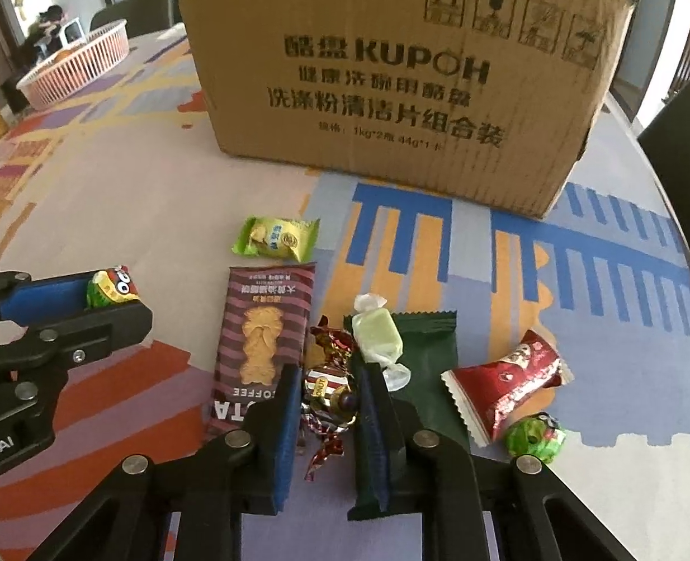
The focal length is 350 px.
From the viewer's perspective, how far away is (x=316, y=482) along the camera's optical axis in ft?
0.406

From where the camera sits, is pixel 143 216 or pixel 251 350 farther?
pixel 143 216

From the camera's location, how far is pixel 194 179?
22.4 cm

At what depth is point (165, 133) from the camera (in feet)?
0.869

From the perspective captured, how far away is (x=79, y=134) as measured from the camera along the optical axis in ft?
0.969

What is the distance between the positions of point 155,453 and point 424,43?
0.737 feet

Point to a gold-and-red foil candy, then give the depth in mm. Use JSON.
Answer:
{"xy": [329, 391], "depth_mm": 115}

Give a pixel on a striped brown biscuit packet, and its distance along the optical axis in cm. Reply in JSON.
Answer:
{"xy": [264, 321], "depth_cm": 15.4}

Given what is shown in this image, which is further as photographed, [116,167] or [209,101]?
[116,167]

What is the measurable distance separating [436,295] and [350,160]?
97 mm

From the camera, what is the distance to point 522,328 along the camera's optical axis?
158 mm

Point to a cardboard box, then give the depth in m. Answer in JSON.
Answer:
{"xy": [382, 79], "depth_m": 0.150}

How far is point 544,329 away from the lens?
0.157 m

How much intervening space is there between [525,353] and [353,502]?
0.094m

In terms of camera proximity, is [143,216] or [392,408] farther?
[143,216]

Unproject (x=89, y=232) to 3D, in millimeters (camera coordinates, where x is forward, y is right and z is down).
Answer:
(203, -189, -36)

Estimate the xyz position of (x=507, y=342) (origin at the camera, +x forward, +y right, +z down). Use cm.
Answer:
(15.5, 8.0, 3.0)

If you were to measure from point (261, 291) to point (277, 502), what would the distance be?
11.0 cm

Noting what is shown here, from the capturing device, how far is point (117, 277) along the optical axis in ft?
0.371

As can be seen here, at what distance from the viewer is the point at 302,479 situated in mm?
125
